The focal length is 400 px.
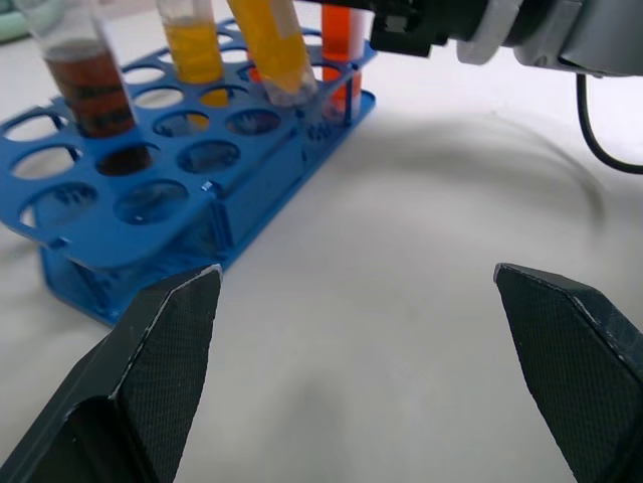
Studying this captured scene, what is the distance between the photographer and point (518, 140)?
0.906 ft

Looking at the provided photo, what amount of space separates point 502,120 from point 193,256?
0.245 metres

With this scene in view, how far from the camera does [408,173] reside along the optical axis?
249 mm

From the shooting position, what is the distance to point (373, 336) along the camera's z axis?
0.167 metres

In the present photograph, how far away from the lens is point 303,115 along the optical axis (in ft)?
0.713

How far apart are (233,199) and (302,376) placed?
84 mm

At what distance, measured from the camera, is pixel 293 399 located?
0.147 metres

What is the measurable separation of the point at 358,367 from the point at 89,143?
164 millimetres

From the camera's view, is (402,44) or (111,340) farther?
(402,44)

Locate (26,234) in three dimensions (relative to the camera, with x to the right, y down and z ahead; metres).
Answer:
(-0.112, -0.003, 0.149)

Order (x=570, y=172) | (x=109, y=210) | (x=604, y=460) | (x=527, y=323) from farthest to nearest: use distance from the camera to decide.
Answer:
(x=570, y=172) → (x=109, y=210) → (x=527, y=323) → (x=604, y=460)

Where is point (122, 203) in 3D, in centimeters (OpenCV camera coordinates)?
(-8.4, -1.7, 16.7)

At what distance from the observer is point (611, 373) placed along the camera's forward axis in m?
0.062

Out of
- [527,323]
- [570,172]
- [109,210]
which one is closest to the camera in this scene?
[527,323]

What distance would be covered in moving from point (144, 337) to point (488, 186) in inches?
8.79

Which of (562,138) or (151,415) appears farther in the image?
(562,138)

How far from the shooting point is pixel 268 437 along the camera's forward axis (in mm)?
137

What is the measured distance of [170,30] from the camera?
8.78 inches

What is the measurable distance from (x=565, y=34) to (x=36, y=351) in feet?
0.851

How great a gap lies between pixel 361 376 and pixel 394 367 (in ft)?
0.046

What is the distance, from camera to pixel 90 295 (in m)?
0.172

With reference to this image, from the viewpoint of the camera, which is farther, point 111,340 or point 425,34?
point 425,34

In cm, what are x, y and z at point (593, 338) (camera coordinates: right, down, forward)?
(4.6, 1.6, 6.6)
